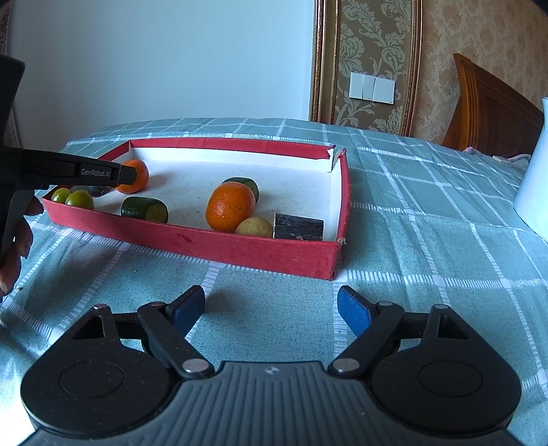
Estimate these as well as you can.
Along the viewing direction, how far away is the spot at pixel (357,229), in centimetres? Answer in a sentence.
From the lens, the spot at pixel (357,229) is about 23.2 cm away.

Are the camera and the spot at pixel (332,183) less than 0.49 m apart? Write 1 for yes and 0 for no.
1

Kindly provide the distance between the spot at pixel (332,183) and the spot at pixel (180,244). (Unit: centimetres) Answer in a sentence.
The segment joining the spot at pixel (332,183) and the spot at pixel (180,244) has a length of 19.1 cm.

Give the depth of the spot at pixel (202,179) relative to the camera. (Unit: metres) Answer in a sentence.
The spot at pixel (202,179) has a depth from the camera of 0.299 m.

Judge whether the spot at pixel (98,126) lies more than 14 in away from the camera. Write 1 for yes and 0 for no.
1

